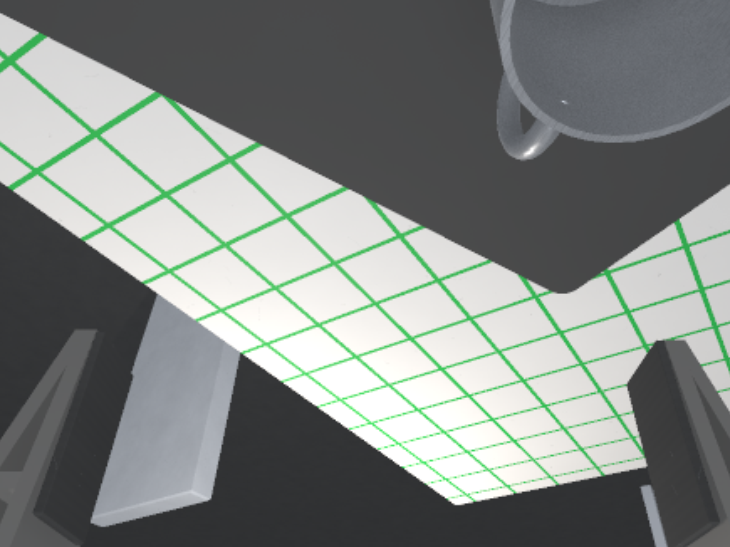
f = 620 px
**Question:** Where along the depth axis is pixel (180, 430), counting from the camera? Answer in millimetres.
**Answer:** I'd say 1379 mm.

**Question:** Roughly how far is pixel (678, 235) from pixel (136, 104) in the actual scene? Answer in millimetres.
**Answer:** Approximately 330 mm.

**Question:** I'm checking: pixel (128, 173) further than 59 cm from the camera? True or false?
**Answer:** false

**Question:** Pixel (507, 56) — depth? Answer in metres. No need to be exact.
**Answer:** The depth is 0.19 m.

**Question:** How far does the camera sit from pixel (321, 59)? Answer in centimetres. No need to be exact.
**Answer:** Depth: 30 cm.

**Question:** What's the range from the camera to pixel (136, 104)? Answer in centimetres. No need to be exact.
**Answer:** About 33 cm.

